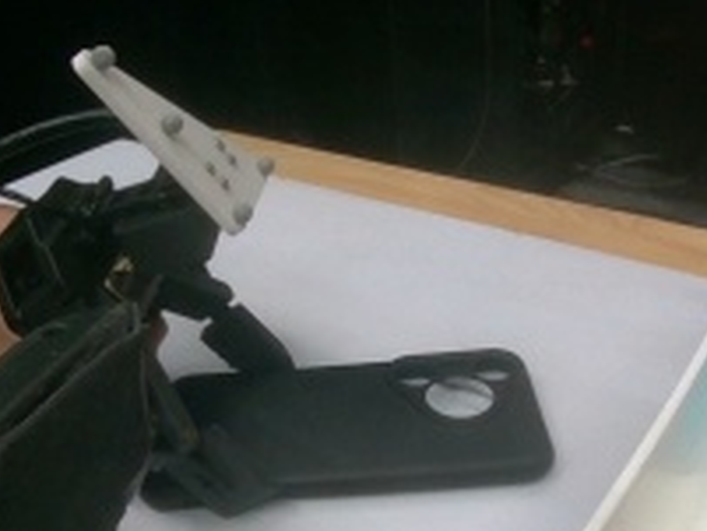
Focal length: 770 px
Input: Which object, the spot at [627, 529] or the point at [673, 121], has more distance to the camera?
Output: the point at [673, 121]
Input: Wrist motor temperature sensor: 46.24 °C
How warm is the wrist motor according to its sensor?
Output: The wrist motor's sensor reads 46.24 °C.
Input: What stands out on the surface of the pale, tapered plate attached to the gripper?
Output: Small round grey knobs
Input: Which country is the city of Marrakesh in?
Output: Marrakesh is in Morocco.
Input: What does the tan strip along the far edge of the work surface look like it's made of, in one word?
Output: Wood
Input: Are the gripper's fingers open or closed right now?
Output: The gripper is open, with its fingers spread apart.
